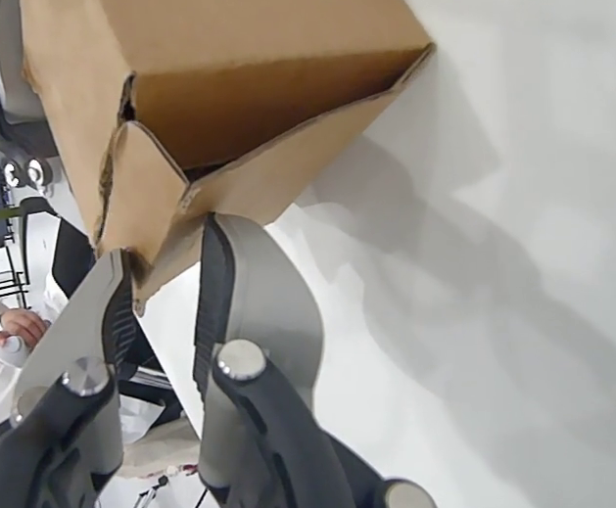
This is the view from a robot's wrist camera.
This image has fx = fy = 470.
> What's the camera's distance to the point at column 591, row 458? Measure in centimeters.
Somewhere near 12.0 centimeters.
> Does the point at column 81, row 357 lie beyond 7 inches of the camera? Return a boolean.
False
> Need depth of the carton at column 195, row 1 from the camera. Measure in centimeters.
Maybe 9.2 centimeters.
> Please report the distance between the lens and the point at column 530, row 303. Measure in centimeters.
Maybe 12.3 centimeters.
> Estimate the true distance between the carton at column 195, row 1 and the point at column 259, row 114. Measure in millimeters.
roughly 28 millimeters
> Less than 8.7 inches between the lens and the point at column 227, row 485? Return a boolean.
True
